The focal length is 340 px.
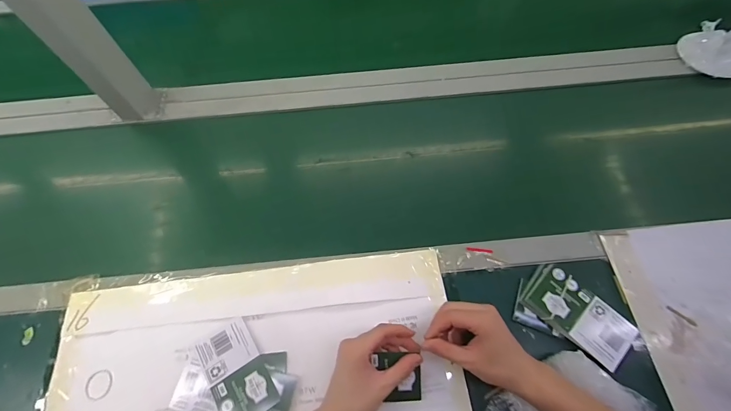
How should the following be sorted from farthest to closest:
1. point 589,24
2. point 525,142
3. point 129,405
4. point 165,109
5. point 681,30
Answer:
point 525,142, point 589,24, point 681,30, point 165,109, point 129,405

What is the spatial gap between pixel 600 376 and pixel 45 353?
724 millimetres

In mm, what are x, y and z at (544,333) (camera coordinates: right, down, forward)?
(244, 174, 457)

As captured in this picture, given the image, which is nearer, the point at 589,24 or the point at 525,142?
the point at 589,24

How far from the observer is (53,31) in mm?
480

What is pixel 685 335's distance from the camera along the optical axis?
17.43 inches

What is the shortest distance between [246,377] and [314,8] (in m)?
0.677

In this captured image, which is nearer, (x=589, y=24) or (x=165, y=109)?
(x=165, y=109)

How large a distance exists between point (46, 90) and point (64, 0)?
2.935ft

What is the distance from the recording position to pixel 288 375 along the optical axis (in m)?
0.440

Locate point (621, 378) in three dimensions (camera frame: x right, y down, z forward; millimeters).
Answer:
(311, 210, 409)

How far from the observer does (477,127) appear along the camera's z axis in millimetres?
1689

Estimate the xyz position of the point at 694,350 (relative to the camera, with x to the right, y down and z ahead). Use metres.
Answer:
(0.427, 0.188, 0.435)

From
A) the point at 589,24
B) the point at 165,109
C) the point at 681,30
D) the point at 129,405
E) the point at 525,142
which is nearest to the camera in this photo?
the point at 129,405

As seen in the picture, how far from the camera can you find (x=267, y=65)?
2.499 feet

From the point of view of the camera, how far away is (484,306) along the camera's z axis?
40.0 cm

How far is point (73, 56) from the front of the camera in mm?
514

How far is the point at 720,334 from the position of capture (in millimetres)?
431

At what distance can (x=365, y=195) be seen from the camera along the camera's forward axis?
2.711ft

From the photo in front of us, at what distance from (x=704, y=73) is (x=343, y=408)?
88.1cm

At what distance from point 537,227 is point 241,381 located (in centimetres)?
197.0

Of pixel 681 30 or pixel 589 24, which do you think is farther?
pixel 589 24

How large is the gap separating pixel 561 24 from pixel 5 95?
176.6 centimetres
